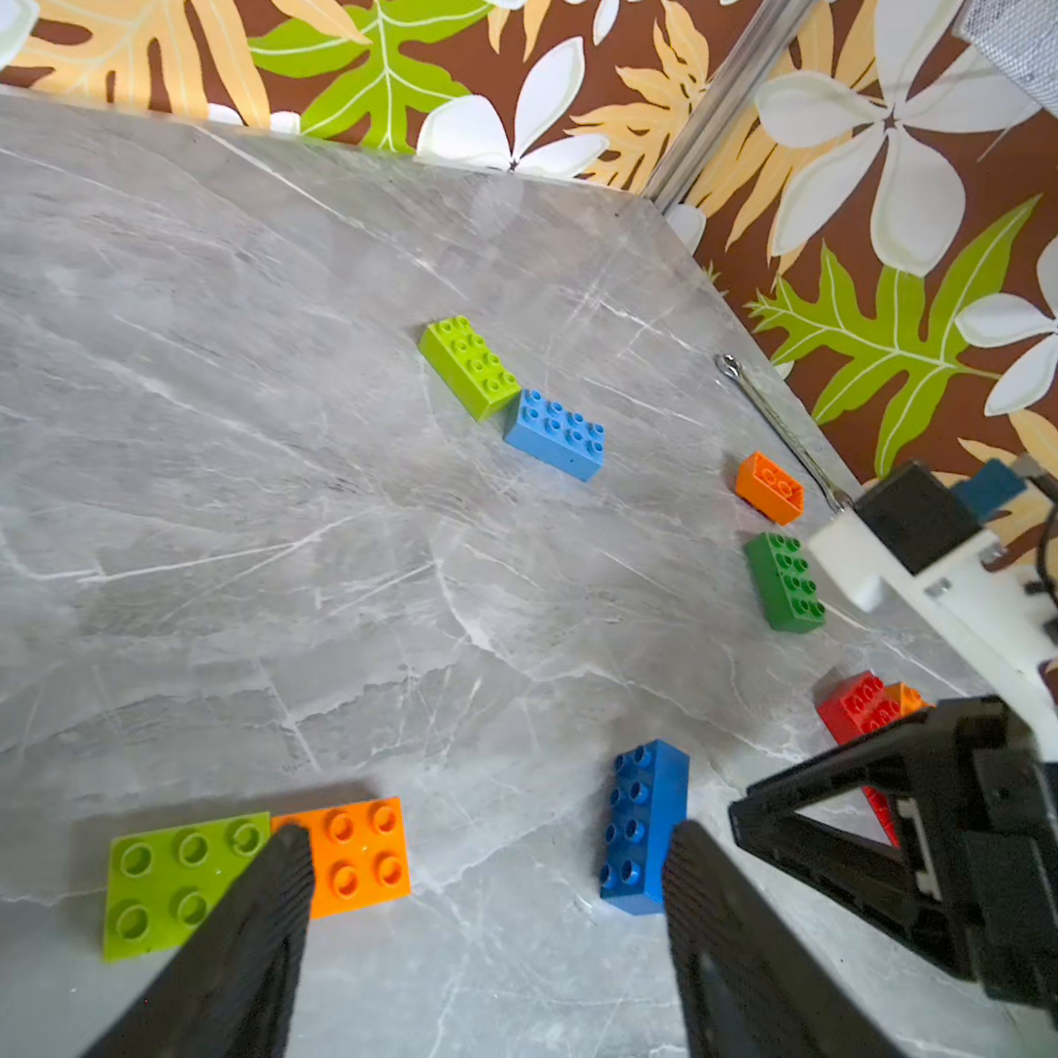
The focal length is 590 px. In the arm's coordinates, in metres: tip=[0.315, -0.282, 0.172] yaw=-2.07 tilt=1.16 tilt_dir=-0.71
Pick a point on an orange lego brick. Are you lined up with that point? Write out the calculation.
Orange lego brick: at (360, 853)
Spot straight below the gripper: (293, 937)
Error right in the picture: about 0.016 m
Error up in the picture: about 0.023 m
Picture right, in the arm's axes = (cos(yaw), sin(yaw)) = (cos(-2.07), sin(-2.07)) = (-0.479, -0.878)
Picture up, in the arm's axes = (-sin(yaw), cos(yaw)) = (0.878, -0.479)
Move = error right * picture right + error up * picture up = 0.016 * (-0.479, -0.878) + 0.023 * (0.878, -0.479) = (0.013, -0.025) m
Target = tip + move = (0.315, -0.282) + (0.013, -0.025) = (0.328, -0.307) m
Distance to move = sqrt(0.013^2 + (-0.025)^2) = 0.028 m
Lined up (within 0.02 m)? 0.028 >= 0.02, so no
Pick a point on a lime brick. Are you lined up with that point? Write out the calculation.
Lime brick: at (459, 354)
Spot straight below the gripper: (293, 937)
Error right in the picture: about 0.042 m
Error up in the picture: about 0.286 m
Picture right, in the arm's axes = (cos(yaw), sin(yaw)) = (cos(-2.07), sin(-2.07)) = (-0.479, -0.878)
Picture up, in the arm's axes = (-sin(yaw), cos(yaw)) = (0.878, -0.479)
Move = error right * picture right + error up * picture up = 0.042 * (-0.479, -0.878) + 0.286 * (0.878, -0.479) = (0.231, -0.174) m
Target = tip + move = (0.315, -0.282) + (0.231, -0.174) = (0.546, -0.456) m
Distance to move = sqrt(0.231^2 + (-0.174)^2) = 0.289 m
Lined up (within 0.02 m)? 0.289 >= 0.02, so no
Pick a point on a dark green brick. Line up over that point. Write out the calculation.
Dark green brick: at (794, 611)
Spot straight below the gripper: (293, 937)
Error right in the picture: about 0.292 m
Error up in the picture: about 0.177 m
Picture right, in the arm's axes = (cos(yaw), sin(yaw)) = (cos(-2.07), sin(-2.07)) = (-0.479, -0.878)
Picture up, in the arm's axes = (-sin(yaw), cos(yaw)) = (0.878, -0.479)
Move = error right * picture right + error up * picture up = 0.292 * (-0.479, -0.878) + 0.177 * (0.878, -0.479) = (0.016, -0.341) m
Target = tip + move = (0.315, -0.282) + (0.016, -0.341) = (0.331, -0.623) m
Distance to move = sqrt(0.016^2 + (-0.341)^2) = 0.341 m
Lined up already (within 0.02 m)? 0.341 >= 0.02, so no
